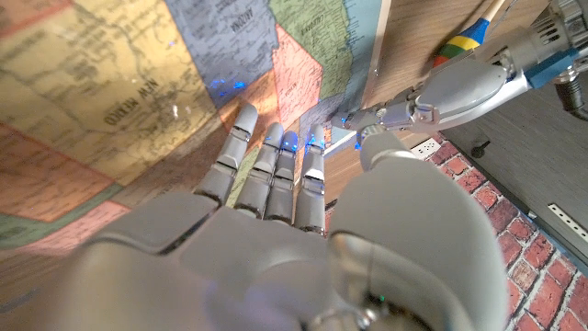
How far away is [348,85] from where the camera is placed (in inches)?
10.20

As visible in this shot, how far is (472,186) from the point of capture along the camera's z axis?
799mm

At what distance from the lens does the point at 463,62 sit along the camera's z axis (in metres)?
0.20

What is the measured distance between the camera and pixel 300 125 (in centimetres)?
26.3

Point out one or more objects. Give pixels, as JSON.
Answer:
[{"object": "map", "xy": [109, 101]}]

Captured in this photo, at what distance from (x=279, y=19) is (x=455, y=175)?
935 mm

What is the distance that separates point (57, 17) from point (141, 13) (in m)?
0.04

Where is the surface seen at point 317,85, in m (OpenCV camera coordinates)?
(0.022, -0.089, 0.227)

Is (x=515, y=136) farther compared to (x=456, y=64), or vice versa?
(x=515, y=136)

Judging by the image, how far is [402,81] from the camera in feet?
1.08

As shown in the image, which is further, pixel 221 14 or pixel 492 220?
pixel 492 220

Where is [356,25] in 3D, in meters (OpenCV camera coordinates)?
(0.056, -0.131, 0.197)

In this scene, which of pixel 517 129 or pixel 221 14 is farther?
pixel 517 129

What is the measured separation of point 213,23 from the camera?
0.13 metres

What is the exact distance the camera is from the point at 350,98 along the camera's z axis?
28.3 cm

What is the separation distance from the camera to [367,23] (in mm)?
203

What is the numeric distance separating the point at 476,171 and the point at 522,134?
3.560 ft
